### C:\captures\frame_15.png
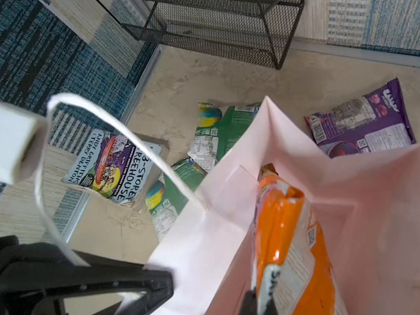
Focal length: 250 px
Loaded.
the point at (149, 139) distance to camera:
567 mm
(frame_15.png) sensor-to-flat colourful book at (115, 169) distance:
542 mm
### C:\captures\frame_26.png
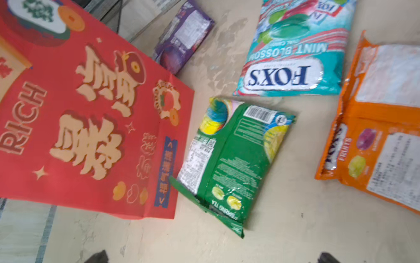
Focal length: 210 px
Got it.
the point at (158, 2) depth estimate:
595 mm
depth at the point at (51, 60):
206 mm
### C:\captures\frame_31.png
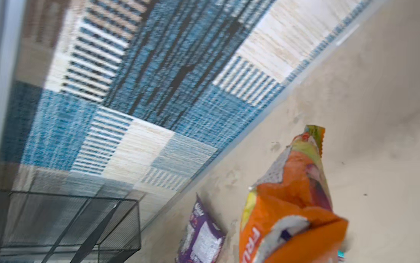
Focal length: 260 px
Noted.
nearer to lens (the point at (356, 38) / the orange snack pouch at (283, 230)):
The orange snack pouch at (283, 230)
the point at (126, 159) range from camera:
612 mm
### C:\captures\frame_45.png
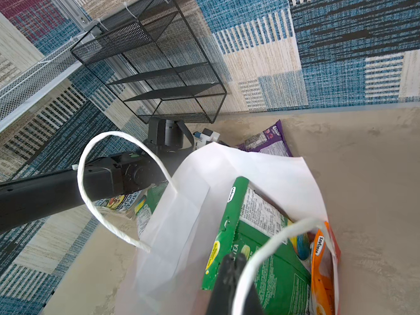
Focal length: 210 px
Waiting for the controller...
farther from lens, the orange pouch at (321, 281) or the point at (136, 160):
The point at (136, 160)
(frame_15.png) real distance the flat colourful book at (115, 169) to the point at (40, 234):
239 mm
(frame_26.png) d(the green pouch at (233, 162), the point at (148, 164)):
117 mm
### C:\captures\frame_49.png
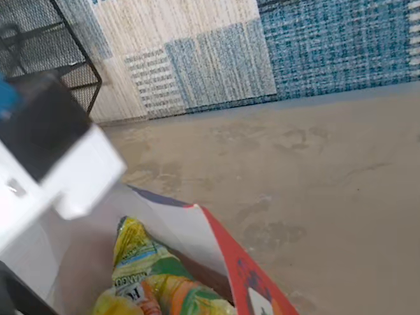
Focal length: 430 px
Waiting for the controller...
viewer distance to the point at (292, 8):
609 mm
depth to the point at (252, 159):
606 mm
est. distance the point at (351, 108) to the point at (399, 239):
182 mm
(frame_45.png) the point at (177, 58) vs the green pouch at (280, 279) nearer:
The green pouch at (280, 279)
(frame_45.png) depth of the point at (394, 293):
285 mm
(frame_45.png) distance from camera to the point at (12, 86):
599 mm
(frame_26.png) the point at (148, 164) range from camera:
287 mm
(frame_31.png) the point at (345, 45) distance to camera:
376 mm
